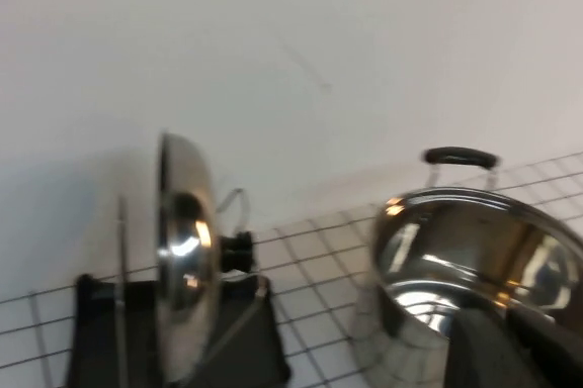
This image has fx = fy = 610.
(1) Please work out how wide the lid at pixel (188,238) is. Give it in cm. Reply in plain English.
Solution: Edge to edge, the lid at pixel (188,238) spans 4.0 cm.
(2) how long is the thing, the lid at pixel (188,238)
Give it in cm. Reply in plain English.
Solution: Judging from the image, the lid at pixel (188,238) is about 18.3 cm long.
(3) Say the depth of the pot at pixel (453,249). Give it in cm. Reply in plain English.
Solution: The pot at pixel (453,249) sits 66.5 cm from the camera.
